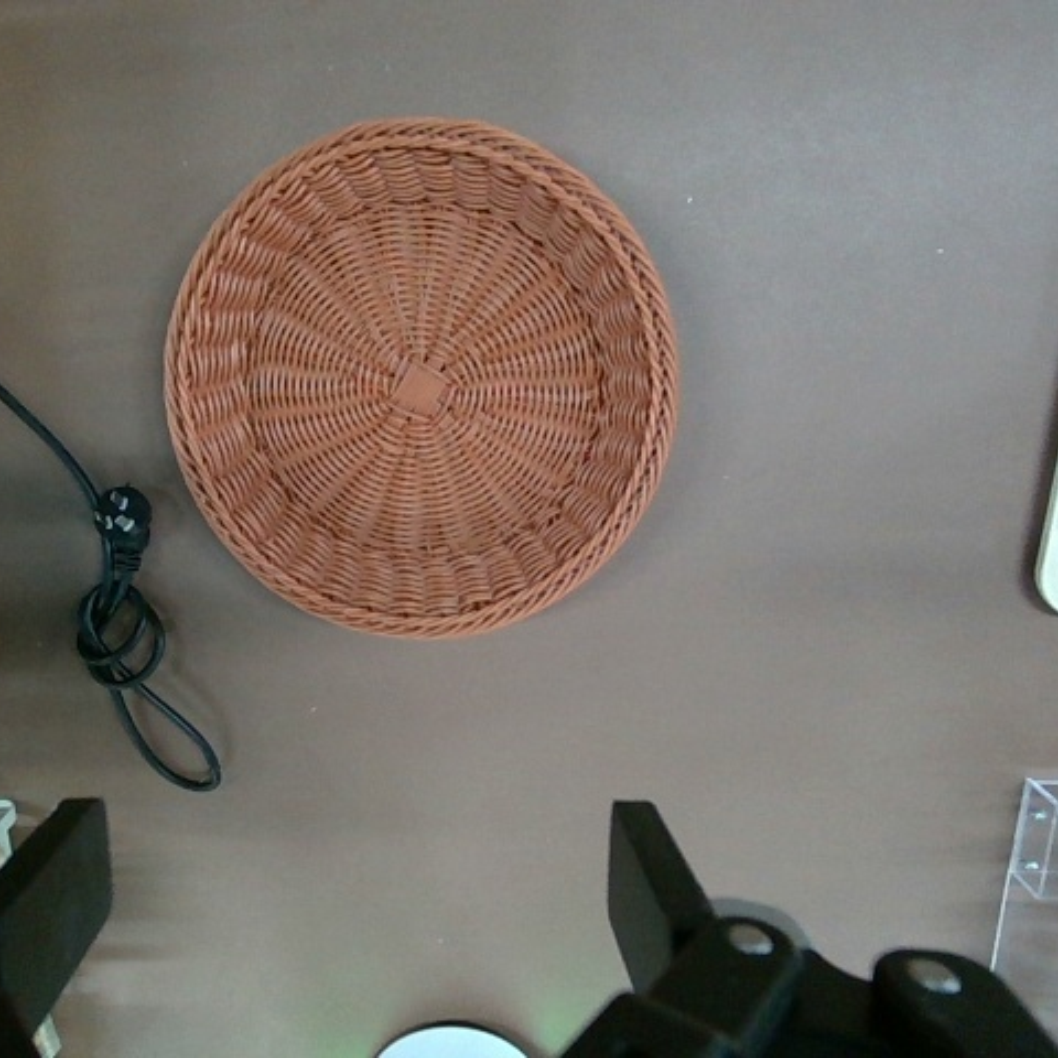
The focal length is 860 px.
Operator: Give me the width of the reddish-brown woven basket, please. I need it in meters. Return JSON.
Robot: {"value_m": 0.290}
